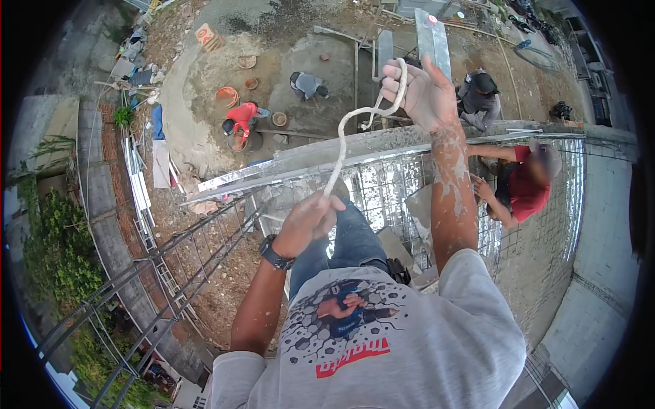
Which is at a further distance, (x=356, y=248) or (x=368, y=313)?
(x=356, y=248)

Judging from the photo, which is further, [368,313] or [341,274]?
[341,274]

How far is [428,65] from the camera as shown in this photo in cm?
22.6

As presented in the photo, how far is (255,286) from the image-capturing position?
0.34 m

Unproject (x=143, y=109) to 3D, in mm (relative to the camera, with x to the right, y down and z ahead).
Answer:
(-5117, -2739, 3580)

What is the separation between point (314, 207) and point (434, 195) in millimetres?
217

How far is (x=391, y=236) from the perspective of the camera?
1431 mm

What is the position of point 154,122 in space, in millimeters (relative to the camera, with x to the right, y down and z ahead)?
(-4563, -2273, 3747)

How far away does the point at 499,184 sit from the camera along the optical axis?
1.21 metres

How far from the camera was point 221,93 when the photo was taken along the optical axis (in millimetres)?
3393

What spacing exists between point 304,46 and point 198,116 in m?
2.75

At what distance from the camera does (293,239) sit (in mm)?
331

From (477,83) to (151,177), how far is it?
22.051 ft

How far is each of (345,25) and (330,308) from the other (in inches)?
223.80

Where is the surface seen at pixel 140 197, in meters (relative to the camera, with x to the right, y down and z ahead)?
(-5.226, -0.324, 4.070)

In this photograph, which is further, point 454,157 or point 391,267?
point 391,267

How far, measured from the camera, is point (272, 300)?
35.6cm

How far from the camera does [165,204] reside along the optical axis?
433.1 cm

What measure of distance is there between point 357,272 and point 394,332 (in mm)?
277

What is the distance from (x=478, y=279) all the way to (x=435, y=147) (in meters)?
0.23

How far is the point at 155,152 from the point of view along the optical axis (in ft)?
12.55

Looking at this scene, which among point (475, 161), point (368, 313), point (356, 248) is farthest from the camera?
point (475, 161)

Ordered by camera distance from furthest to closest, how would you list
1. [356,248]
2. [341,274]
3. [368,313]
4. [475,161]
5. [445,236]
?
[475,161], [356,248], [341,274], [445,236], [368,313]
